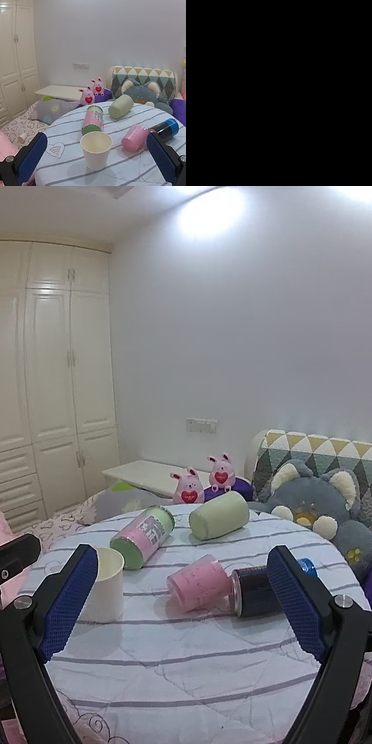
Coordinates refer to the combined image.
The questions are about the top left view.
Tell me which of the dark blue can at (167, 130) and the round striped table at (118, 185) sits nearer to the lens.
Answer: the round striped table
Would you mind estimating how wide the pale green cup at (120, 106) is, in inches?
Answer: 2.9 inches
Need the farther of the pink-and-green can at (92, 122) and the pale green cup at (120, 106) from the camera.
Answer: the pale green cup
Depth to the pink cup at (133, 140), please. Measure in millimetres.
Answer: 304 millimetres
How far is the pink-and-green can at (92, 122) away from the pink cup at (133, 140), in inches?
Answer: 5.4 inches
